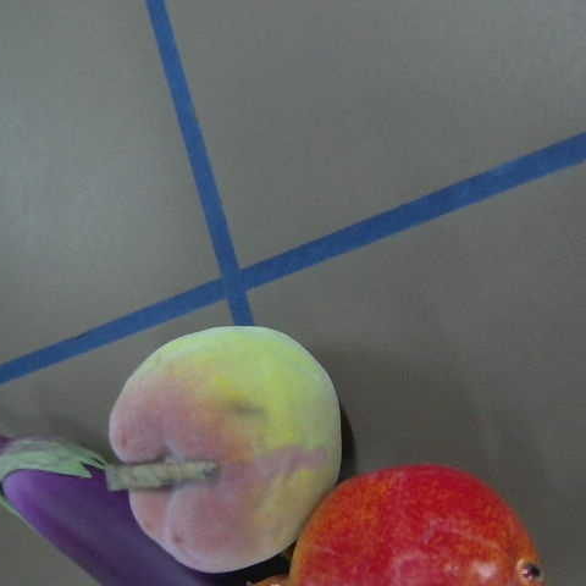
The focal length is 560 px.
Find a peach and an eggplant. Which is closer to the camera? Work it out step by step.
Peach: pixel (237, 397), depth ≈ 17.7 cm
Eggplant: pixel (47, 479), depth ≈ 25.0 cm
Compare the depths: 17.7 < 25.0
Closer to the camera: peach
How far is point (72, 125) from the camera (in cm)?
28.8
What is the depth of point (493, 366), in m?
0.211
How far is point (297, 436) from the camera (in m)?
0.183
